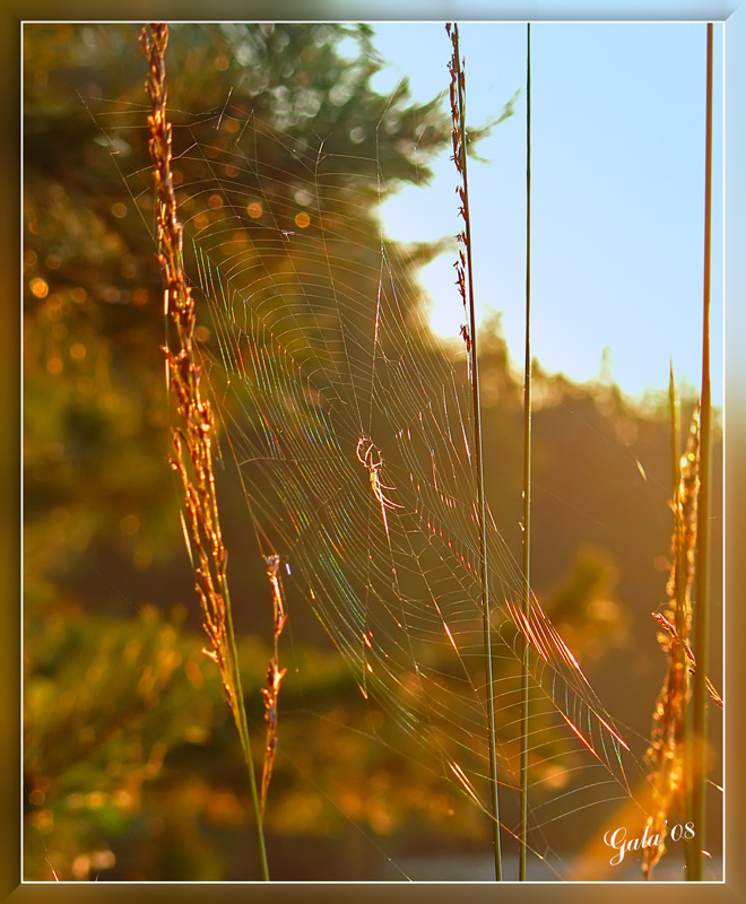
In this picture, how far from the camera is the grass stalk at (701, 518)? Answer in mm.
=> 393 mm
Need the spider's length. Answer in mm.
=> 33 mm
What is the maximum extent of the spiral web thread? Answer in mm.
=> 276 mm
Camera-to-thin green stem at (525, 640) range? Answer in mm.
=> 391 mm
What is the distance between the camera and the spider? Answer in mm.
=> 388 mm
